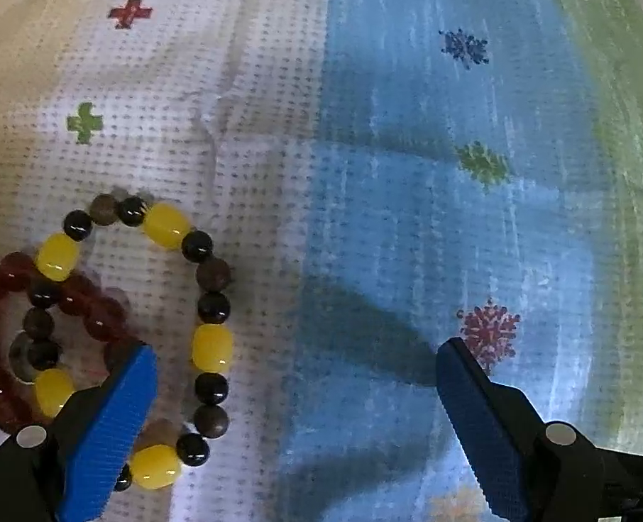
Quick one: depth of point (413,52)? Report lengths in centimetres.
15.6 centimetres.
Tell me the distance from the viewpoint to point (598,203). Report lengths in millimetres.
144 millimetres.
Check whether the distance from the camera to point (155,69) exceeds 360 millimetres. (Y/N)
N.
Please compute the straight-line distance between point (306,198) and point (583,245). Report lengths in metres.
0.102 metres.
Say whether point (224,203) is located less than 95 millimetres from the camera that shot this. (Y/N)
N.
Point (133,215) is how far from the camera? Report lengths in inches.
5.0 inches.
